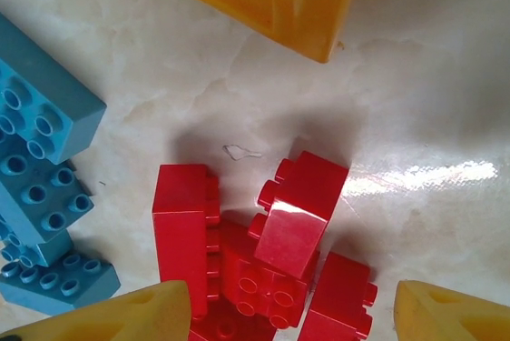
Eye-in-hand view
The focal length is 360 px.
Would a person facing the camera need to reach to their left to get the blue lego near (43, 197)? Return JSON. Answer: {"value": "no"}
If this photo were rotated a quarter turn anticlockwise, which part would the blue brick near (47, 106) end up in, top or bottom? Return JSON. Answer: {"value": "bottom"}
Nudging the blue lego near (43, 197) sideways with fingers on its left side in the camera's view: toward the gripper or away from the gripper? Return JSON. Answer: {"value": "toward the gripper"}
